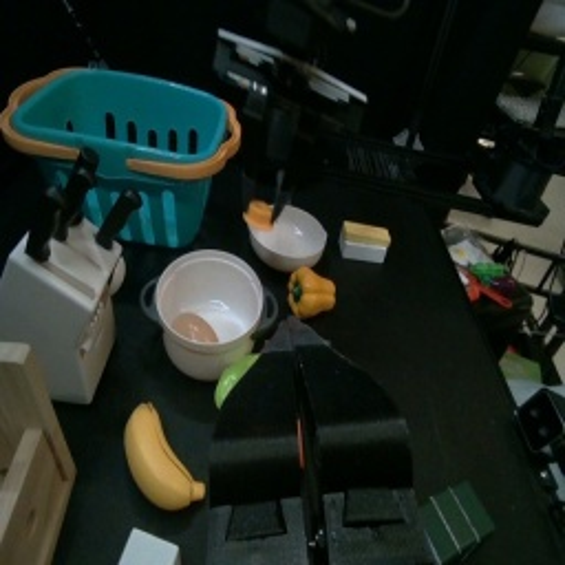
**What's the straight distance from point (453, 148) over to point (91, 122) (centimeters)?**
About 78.4 centimetres.

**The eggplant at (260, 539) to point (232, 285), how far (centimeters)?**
Not in frame.

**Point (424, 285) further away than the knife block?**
Yes.

